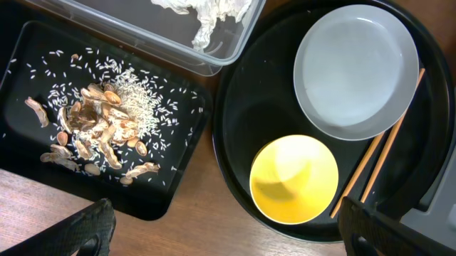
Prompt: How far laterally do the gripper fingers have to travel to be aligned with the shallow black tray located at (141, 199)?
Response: 12.3 cm to the left.

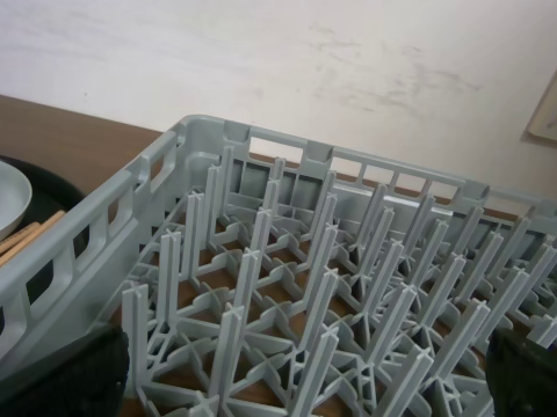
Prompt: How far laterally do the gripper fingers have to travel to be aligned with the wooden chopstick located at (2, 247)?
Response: 25.4 cm to the left.

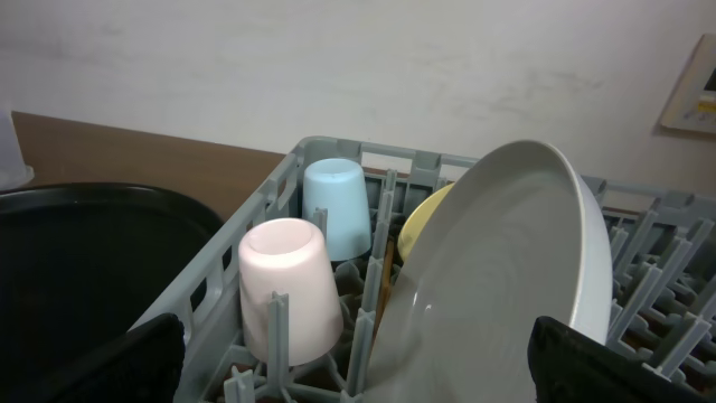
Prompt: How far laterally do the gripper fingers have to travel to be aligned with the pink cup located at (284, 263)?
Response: 4.5 cm to the left.

